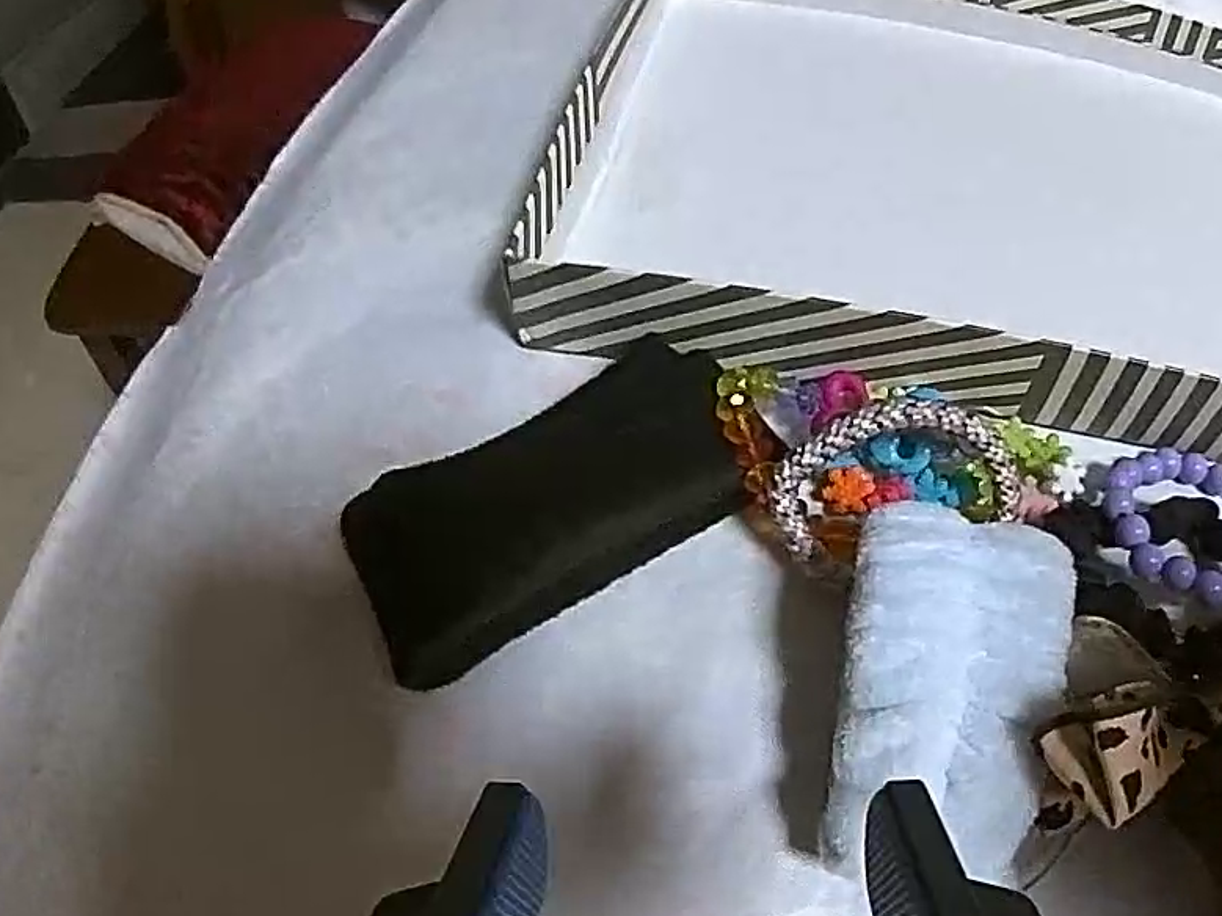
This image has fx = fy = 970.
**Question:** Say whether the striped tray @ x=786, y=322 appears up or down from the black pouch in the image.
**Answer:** up

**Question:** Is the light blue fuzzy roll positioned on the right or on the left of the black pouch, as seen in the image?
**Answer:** right

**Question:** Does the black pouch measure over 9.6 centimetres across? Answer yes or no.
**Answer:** No

